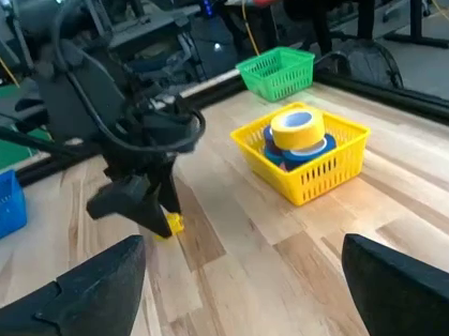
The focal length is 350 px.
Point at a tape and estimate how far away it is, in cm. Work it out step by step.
Position in the image: (297, 125)
Edges: (272, 135), (322, 123)
Apparent size = √((322 − 272)² + (135 − 123)²) = 51 px
Physical size ≈ 5.7 cm
Depth = focal length × physical size ÷ apparent size = 350 × 5.7 ÷ 51 = 39.1 cm
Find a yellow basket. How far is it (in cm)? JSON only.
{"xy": [301, 183], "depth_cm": 37.2}
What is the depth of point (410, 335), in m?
0.076
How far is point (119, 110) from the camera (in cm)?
31.0
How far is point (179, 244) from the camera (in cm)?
40.9
